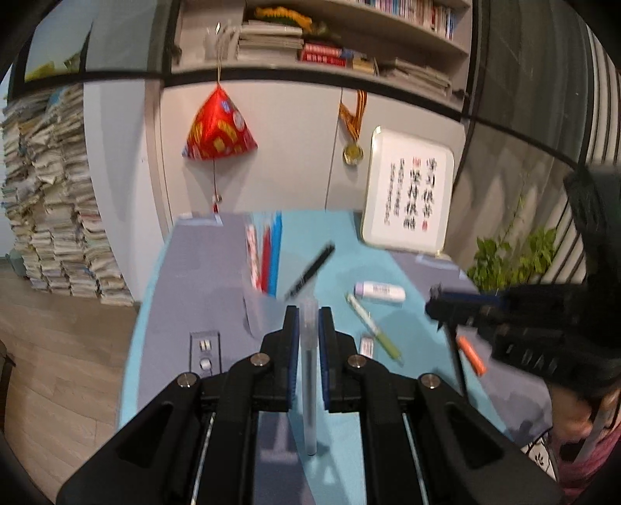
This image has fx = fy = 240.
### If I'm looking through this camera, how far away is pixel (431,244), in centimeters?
46.4

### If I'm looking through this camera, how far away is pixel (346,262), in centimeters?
41.8

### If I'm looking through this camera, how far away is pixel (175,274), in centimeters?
33.7

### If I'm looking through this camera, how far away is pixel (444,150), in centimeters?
42.4

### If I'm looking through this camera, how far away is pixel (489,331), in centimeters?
9.5

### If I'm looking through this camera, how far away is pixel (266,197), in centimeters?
72.6

